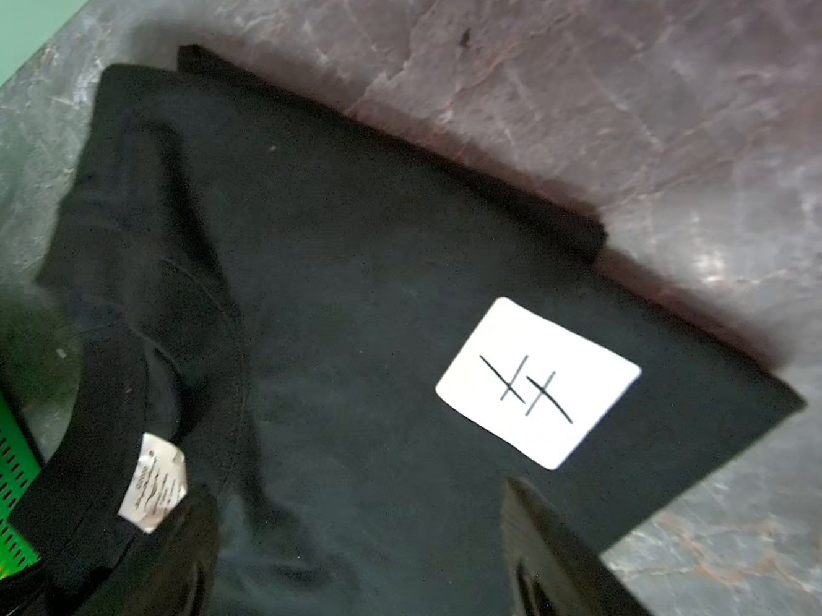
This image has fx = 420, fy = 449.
Give the lateral move that would center the gripper on the white paper label located at <531, 380>. I need it in centimeters.
Answer:
6.0 right
How far is it, along the gripper's heading, from the fingertips to the white paper label located at <531, 380>, in centimeters? Just the number.
Answer:
5.1
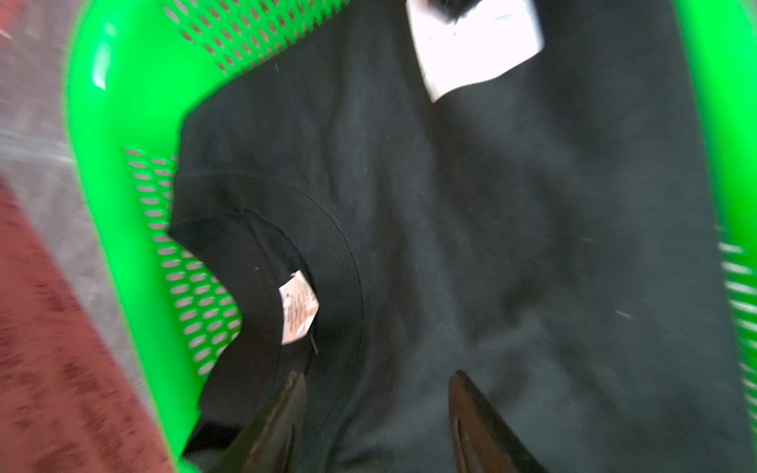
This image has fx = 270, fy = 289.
Give the lateral move that would center the gripper on the black t-shirt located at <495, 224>. I need it in centimeters.
Answer:
5.6 right
How far is it, along the gripper's heading, from the fingertips to the white paper label located at <469, 50>, in centimeters? Just the number.
Answer:
7.8
